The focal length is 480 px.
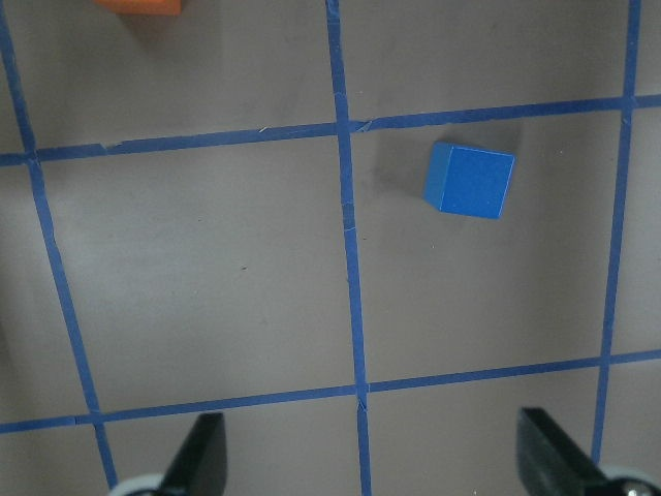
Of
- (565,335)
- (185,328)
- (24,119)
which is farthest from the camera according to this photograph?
(565,335)

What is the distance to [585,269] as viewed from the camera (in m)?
0.434

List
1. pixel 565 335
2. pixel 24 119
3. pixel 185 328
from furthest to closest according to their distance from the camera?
pixel 565 335
pixel 185 328
pixel 24 119

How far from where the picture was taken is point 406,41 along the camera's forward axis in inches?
14.56

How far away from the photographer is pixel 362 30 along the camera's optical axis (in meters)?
0.365

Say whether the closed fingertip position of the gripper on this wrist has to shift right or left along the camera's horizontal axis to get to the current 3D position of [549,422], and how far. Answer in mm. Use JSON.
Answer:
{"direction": "right", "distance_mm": 48}

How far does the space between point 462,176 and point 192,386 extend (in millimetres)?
299

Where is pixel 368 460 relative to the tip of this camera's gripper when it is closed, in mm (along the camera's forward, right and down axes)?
(315, 23, 152)

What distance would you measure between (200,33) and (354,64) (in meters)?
0.118

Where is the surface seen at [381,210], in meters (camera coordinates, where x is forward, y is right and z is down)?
(0.406, 0.041, -0.032)

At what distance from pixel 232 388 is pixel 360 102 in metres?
0.276

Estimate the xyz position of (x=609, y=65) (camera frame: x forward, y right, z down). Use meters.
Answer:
(0.385, 0.223, -0.147)

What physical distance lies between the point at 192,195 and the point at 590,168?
0.334 meters

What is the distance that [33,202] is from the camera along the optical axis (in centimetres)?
38.4

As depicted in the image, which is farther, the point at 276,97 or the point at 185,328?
the point at 185,328

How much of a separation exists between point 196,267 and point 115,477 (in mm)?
232

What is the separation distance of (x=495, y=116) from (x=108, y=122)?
12.03 inches

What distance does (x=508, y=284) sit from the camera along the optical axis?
17.04 inches

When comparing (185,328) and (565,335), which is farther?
(565,335)

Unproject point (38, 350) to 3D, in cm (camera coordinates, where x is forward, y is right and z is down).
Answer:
(41.9, -25.7, 9.0)

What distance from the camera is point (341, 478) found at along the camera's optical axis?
18.87 inches

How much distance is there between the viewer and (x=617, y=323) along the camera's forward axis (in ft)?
1.483

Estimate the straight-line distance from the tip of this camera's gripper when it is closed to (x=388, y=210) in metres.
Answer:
0.264

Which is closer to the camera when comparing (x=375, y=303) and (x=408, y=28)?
(x=408, y=28)

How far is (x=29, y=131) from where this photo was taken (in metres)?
0.369

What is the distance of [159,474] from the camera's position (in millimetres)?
463

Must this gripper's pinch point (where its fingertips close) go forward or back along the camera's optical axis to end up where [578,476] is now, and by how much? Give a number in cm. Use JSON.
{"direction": "back", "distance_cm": 5.1}
